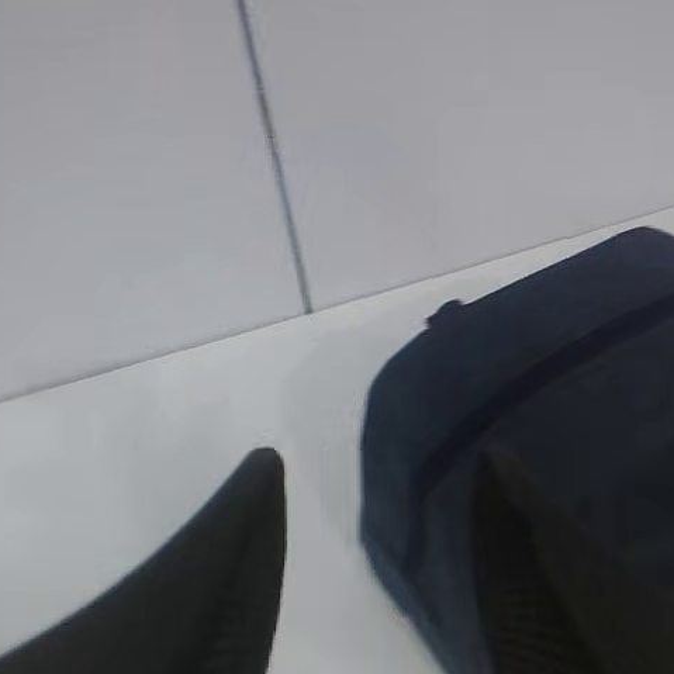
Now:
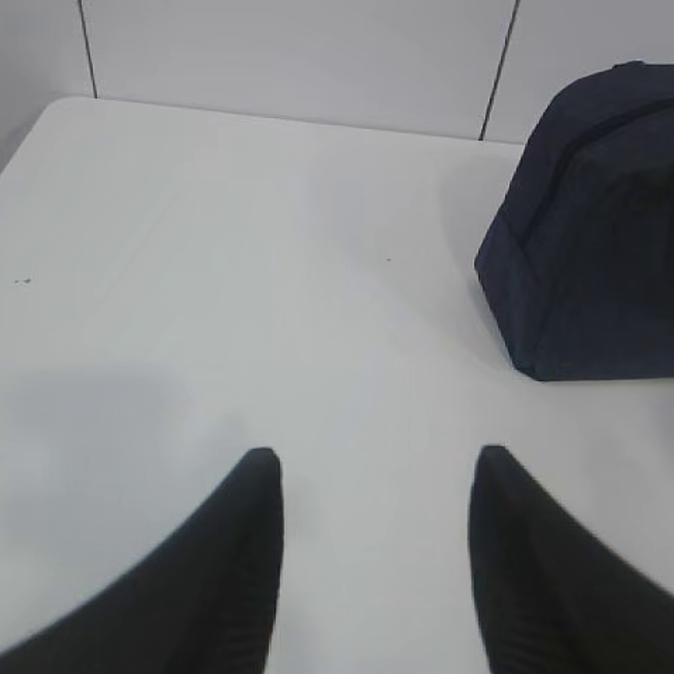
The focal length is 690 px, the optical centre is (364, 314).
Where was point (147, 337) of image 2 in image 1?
out of view
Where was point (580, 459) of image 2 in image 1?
out of view
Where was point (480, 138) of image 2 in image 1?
[308, 310]
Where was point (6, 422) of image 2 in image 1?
out of view
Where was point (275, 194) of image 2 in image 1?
[58, 566]
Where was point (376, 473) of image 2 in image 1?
out of view
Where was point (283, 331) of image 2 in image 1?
out of view
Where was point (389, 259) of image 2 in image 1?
hidden
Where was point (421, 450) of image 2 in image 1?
out of view
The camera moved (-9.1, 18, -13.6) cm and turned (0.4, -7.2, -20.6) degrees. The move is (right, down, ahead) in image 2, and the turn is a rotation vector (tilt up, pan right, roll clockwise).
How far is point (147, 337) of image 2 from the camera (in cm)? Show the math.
Same point in image 1: out of view, so can't triangulate
Estimated depth ~ 41.3 cm
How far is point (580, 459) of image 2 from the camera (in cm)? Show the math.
Same point in image 1: out of view, so can't triangulate
Estimated depth ~ 38.2 cm
